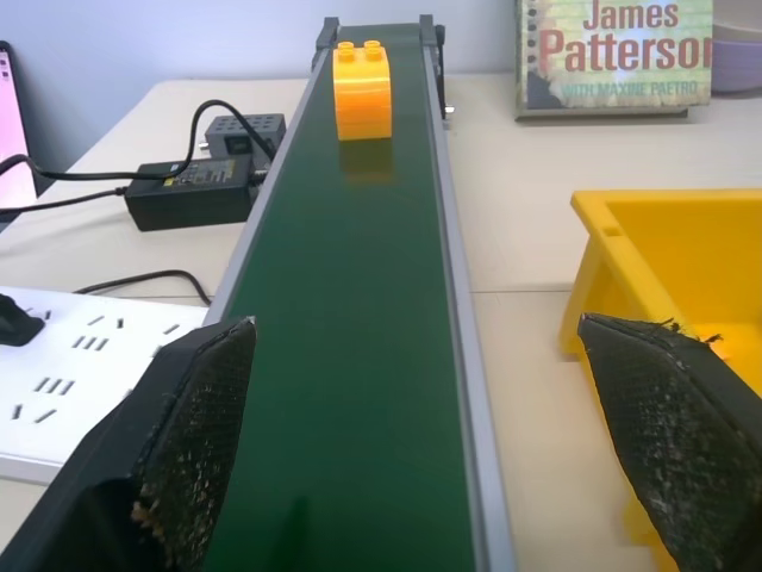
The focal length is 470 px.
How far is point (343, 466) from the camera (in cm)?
12.6
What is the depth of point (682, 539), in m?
0.070
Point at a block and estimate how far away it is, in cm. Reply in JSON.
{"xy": [363, 91], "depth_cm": 26.3}
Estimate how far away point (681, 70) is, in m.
0.427
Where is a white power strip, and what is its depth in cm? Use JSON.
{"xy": [73, 381], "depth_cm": 20.7}
